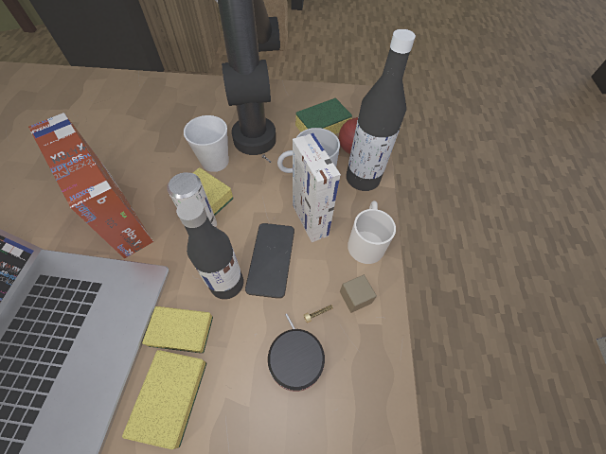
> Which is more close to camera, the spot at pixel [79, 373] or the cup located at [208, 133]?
spot at pixel [79, 373]
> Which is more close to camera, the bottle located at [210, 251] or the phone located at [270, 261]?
bottle
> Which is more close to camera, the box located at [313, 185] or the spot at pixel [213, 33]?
box located at [313, 185]
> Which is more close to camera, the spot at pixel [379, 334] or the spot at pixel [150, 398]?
spot at pixel [150, 398]
